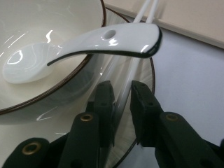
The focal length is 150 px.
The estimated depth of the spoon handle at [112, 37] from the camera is 0.066 meters.
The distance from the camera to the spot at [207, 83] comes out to 0.148 meters.
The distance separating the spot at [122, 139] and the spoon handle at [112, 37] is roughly 0.063 meters.
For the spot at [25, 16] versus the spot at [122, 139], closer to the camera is the spot at [122, 139].
